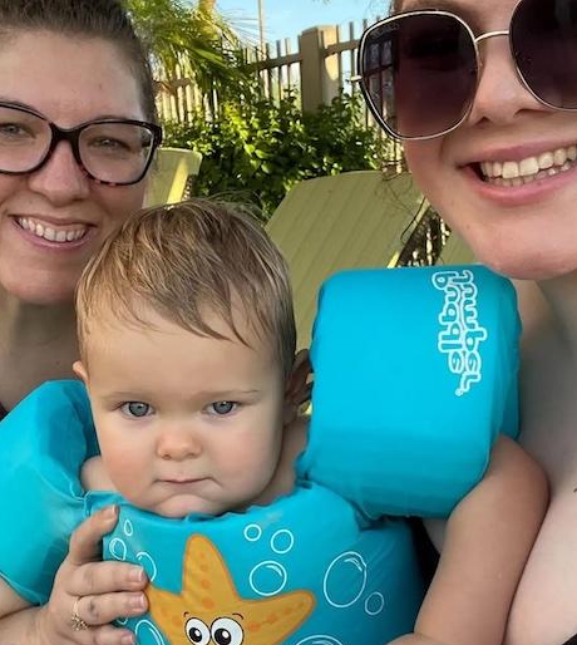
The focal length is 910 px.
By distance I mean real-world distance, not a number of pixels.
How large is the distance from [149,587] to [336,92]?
8.15 metres

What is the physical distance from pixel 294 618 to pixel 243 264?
55 centimetres

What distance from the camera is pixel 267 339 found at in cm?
144

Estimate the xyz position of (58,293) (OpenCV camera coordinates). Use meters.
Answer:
(-0.47, -0.06, 1.85)

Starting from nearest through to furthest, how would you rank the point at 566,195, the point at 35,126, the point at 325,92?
1. the point at 566,195
2. the point at 35,126
3. the point at 325,92

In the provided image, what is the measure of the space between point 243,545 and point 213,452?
0.15 meters

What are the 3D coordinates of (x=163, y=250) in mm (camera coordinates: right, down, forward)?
(-201, -116, 1454)

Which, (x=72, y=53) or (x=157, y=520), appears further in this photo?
(x=72, y=53)

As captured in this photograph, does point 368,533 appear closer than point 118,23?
Yes

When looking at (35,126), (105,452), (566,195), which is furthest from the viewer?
(35,126)

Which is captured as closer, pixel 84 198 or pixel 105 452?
pixel 105 452

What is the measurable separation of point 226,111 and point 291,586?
839cm

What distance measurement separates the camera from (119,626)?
1.51m

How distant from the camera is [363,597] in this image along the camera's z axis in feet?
4.69

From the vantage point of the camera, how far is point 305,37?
9064 millimetres

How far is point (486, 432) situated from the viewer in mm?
1322

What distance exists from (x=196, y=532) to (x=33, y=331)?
0.81m

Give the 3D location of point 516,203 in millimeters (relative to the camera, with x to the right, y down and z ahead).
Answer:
(313, -163, 1262)

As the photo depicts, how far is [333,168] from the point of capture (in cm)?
873

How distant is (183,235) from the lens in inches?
58.0

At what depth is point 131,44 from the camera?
6.51 ft

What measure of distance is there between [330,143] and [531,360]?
24.2ft

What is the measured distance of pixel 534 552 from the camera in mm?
1338
